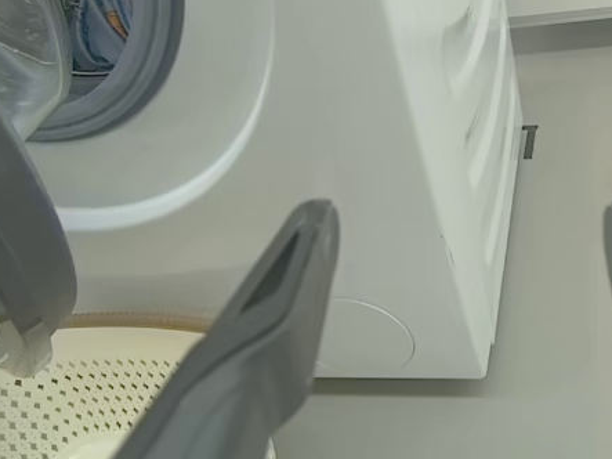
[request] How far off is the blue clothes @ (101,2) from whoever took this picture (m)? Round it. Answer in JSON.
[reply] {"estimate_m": 0.60}
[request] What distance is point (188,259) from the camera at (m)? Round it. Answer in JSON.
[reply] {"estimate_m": 0.59}
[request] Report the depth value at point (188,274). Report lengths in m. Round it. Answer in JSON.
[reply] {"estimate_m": 0.60}
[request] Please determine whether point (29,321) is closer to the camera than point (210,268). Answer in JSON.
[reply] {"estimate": true}
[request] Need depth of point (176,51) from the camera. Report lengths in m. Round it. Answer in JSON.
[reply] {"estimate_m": 0.48}
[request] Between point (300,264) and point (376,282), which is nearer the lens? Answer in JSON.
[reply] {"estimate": "point (300,264)"}
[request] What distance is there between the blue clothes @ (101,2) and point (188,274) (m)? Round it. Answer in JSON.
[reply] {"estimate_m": 0.23}
